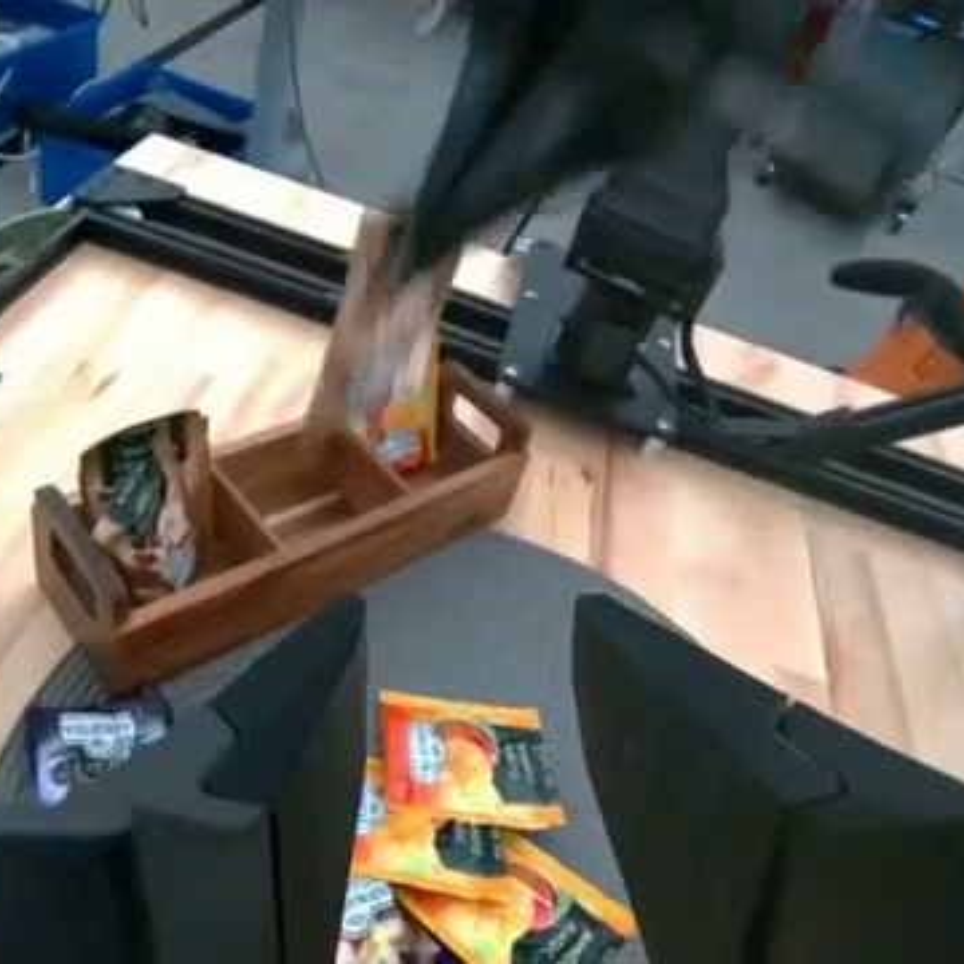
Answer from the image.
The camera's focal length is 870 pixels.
Question: Align with the wooden tray @ [314, 491]: left or right?
Answer: left

Question: Relative to my gripper, is the brown tea sachet @ [148, 496] on the left or the right?
Answer: left

Question: The wooden tray @ [314, 491] — depth? No need to be exact. Don't use digits.
Answer: nineteen inches

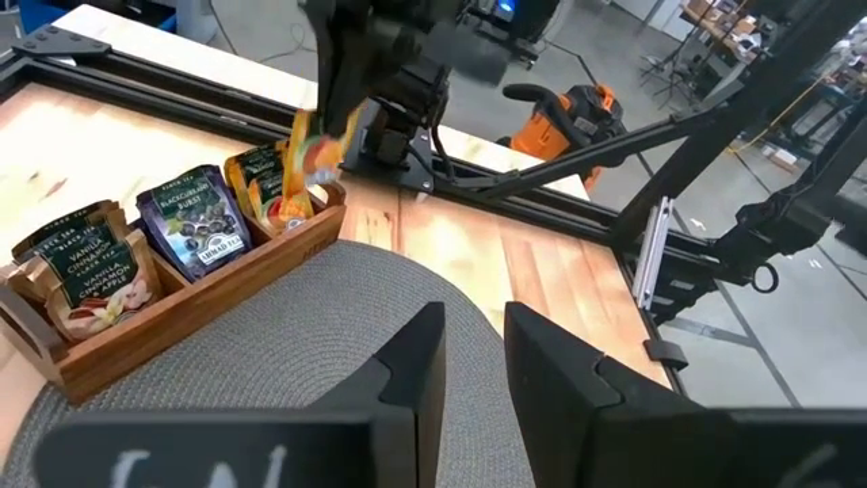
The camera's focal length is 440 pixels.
Question: Align with the wooden tray @ [83, 366]: left or right?
Answer: left

Question: The wooden tray @ [83, 366] — depth? No need to be exact. Don't use digits.
Answer: ten inches

